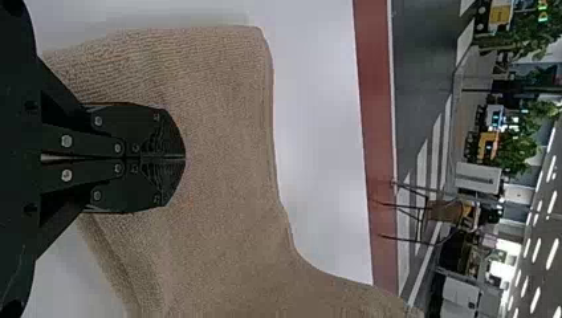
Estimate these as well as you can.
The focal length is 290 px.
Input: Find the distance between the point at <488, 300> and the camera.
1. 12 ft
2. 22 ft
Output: 2
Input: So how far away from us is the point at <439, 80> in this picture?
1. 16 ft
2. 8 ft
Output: 1
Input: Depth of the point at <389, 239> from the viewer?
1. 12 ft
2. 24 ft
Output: 1
